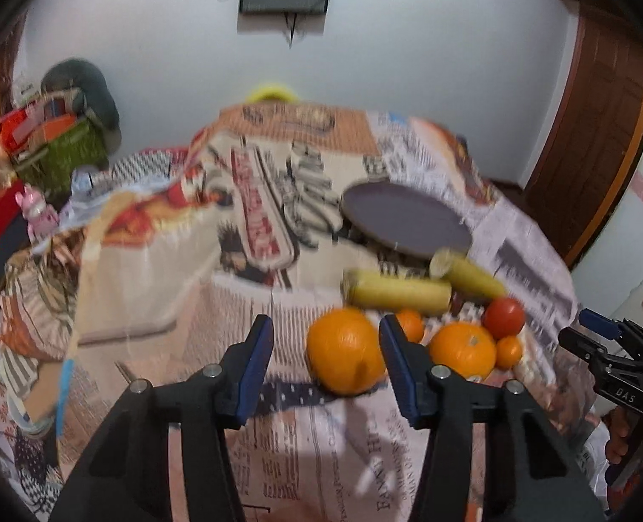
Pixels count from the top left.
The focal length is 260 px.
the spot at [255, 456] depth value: 14.4 cm
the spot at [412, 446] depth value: 14.8 cm
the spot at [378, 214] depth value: 35.9 cm
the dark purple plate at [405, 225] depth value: 35.2 cm
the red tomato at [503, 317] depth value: 21.8 cm
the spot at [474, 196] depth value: 44.3 cm
